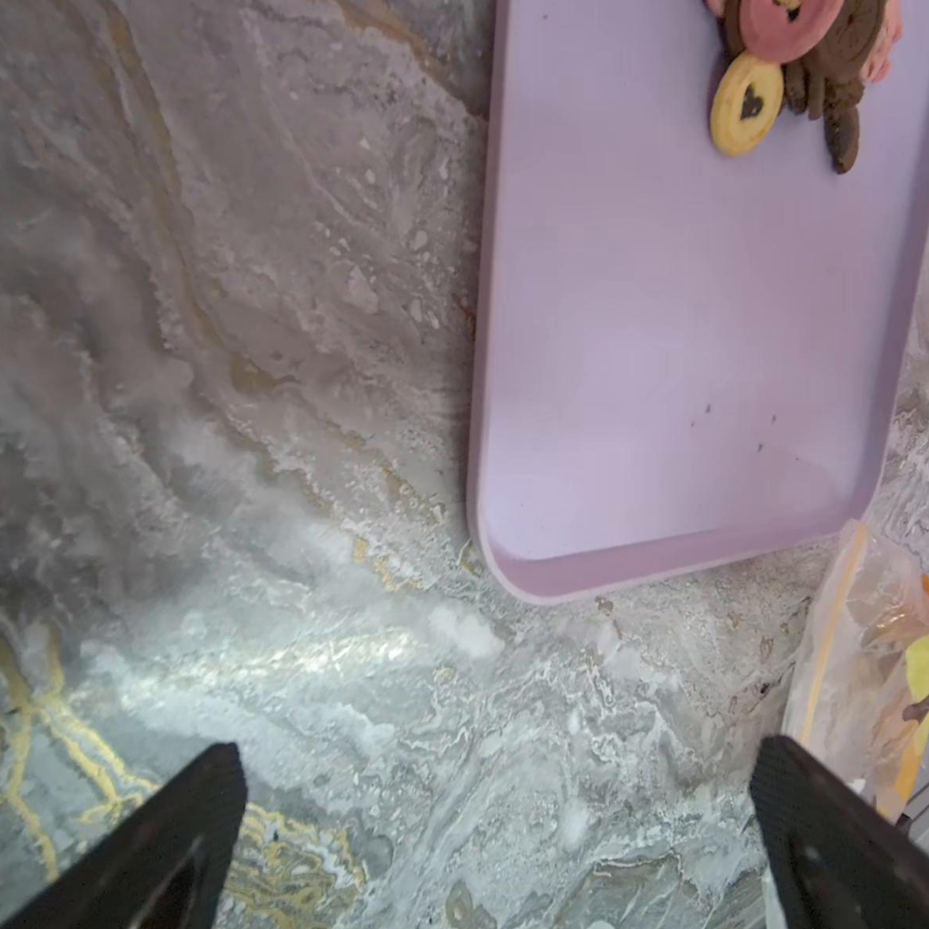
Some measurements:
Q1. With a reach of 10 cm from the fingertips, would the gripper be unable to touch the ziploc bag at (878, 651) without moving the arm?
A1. yes

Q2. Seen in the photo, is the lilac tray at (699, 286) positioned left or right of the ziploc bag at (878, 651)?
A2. left

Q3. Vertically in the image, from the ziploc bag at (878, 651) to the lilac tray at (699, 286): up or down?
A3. up

